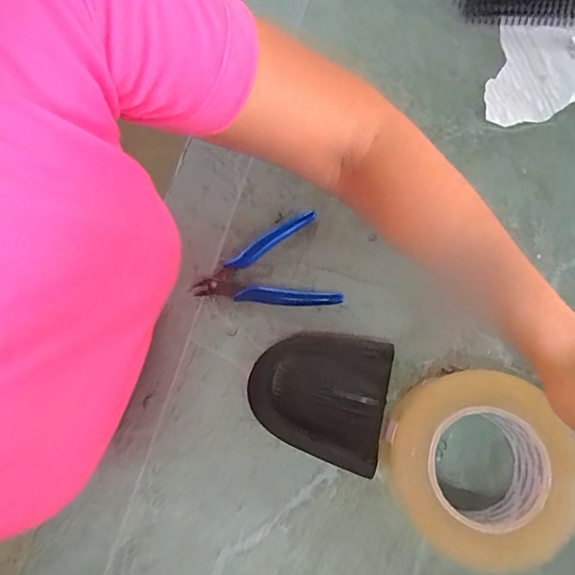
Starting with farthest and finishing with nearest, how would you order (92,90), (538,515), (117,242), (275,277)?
(275,277) > (538,515) > (117,242) > (92,90)

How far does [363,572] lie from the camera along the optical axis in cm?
35.5

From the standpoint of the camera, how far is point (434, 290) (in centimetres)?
39.7

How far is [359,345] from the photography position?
37.1cm

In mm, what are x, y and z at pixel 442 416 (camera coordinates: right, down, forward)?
(110, 91, 335)

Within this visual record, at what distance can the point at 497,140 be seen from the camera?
0.440 metres

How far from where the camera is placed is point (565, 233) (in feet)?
1.375

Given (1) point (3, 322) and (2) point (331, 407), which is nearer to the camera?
(1) point (3, 322)

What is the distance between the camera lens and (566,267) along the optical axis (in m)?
0.414

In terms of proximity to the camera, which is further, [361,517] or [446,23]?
[446,23]

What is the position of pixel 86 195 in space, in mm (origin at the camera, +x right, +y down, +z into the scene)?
(-94, -43, 221)

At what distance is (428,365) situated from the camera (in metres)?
0.390

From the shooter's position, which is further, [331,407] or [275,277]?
[275,277]

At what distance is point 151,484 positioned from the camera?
1.232 feet

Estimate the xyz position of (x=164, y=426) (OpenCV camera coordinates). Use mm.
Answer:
(-100, 113, 386)

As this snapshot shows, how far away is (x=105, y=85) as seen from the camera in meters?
0.217

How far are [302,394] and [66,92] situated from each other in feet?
0.837

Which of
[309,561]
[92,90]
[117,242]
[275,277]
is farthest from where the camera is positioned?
[275,277]

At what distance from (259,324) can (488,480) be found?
220mm

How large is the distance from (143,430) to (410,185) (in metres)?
0.279

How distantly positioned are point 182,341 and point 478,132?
33.1 cm

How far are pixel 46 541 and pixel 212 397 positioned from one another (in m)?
0.166

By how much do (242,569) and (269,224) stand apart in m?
0.280
